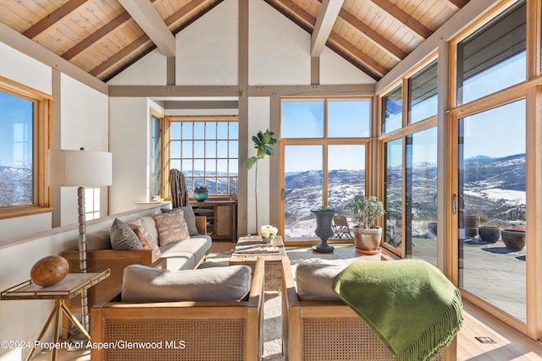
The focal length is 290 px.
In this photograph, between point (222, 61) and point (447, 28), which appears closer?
point (447, 28)

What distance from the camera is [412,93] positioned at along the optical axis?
181 inches

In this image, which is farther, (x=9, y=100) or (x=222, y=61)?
(x=222, y=61)

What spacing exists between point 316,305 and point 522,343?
208 centimetres

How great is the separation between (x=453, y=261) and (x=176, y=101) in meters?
5.93

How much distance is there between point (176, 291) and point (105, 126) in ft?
17.0

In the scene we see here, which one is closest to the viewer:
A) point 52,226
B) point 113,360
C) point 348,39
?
point 113,360

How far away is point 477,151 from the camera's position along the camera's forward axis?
121 inches

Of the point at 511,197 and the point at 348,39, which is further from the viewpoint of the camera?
the point at 348,39

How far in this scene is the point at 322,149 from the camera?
19.3ft

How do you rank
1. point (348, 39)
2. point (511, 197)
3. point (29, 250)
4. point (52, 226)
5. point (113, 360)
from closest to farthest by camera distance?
point (113, 360) < point (29, 250) < point (511, 197) < point (52, 226) < point (348, 39)

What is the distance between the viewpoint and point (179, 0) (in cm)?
498

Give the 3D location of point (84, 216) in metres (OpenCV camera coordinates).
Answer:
(-1.60, 0.31, 2.52)

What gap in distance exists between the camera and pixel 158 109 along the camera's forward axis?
6.36 metres

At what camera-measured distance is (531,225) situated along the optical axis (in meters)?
2.41

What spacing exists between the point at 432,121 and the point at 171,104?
17.1 ft

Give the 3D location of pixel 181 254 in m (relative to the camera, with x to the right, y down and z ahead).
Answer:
(-1.00, 0.83, 3.30)

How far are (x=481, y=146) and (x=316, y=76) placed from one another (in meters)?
3.49

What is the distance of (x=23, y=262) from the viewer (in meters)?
2.12

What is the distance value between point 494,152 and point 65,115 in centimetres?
556

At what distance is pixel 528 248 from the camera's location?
2439 millimetres

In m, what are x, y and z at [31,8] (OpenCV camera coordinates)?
(-2.94, -2.12, 3.61)

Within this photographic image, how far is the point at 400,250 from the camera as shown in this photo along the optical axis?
4898mm
